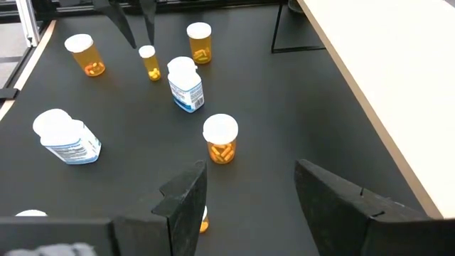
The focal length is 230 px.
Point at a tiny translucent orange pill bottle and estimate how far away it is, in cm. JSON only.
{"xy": [220, 131], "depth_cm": 29.3}
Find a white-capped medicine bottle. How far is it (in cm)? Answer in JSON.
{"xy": [68, 139], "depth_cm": 29.6}
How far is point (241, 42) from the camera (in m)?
0.51
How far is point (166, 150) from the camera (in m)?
0.35
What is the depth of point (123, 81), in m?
0.44
